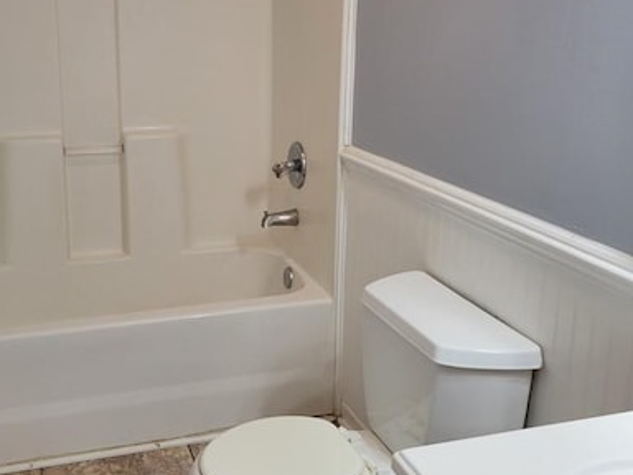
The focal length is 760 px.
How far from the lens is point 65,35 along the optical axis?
2.61 metres

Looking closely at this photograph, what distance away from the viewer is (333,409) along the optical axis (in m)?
2.59

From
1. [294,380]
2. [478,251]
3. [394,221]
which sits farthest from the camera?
[294,380]

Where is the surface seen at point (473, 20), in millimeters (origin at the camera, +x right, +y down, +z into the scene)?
(345, -477, 1672)

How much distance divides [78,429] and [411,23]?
1515 mm

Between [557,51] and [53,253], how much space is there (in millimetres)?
2007

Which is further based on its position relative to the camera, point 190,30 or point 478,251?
point 190,30

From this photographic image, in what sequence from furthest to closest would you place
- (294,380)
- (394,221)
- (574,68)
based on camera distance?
(294,380), (394,221), (574,68)

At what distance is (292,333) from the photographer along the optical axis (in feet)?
8.10

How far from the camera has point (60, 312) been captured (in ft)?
9.16

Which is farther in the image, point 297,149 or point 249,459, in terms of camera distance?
point 297,149

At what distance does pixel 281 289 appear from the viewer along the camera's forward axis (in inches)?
112

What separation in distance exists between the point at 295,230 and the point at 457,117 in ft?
3.68

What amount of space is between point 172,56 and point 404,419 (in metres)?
1.69

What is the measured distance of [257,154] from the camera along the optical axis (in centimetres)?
299

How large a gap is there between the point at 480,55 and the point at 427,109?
0.79ft

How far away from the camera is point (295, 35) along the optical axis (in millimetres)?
2618

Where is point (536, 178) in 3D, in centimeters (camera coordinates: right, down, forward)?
(43, -12, 151)

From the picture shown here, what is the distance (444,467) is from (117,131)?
2.10 meters

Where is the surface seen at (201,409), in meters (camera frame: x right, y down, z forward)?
(-0.36, 0.54, 2.41)

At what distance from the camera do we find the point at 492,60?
5.34ft

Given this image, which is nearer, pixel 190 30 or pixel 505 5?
pixel 505 5

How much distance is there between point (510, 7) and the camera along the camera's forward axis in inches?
61.2
